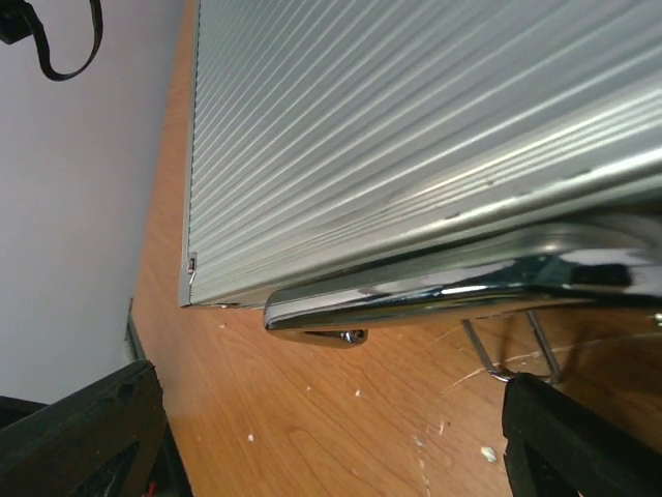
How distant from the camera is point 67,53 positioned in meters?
0.52

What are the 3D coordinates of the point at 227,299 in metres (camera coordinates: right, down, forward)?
(-0.033, 0.017, 0.129)

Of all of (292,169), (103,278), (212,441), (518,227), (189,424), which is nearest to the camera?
(518,227)

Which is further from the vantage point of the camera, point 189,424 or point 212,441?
point 189,424

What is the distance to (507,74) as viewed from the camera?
0.05 m

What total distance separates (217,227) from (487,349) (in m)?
0.09

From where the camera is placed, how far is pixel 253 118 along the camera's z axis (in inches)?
4.65

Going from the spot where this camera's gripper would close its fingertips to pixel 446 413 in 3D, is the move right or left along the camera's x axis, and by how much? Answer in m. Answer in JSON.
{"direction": "right", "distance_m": 0.035}

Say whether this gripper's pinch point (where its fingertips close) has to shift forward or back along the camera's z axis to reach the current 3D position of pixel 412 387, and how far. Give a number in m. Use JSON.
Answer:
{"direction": "forward", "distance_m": 0.042}

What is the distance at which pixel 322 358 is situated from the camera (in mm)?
184

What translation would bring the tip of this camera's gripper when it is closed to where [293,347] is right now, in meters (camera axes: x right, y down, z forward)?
(-0.021, 0.019, 0.111)

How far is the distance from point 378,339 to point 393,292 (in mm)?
92

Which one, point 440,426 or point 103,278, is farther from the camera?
point 103,278

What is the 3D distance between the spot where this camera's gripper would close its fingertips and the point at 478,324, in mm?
49

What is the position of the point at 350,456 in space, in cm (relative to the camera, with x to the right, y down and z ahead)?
(0.8, 8.4, 16.1)

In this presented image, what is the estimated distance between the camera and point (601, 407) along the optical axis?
0.09m

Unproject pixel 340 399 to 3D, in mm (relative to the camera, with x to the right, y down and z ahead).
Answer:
(4, 64, 170)

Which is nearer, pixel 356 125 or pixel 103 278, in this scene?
pixel 356 125

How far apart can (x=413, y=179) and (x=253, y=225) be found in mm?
58

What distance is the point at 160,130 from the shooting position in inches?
23.48

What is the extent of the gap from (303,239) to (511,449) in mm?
67

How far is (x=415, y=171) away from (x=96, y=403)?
0.07 metres

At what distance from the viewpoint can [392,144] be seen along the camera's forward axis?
2.59 inches

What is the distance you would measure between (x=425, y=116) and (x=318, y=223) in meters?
0.03

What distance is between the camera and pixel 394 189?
0.06m

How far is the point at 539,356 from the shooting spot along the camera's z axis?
10.3 cm

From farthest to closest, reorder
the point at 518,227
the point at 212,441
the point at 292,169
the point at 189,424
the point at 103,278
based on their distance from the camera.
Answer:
the point at 103,278 > the point at 189,424 > the point at 212,441 > the point at 292,169 > the point at 518,227
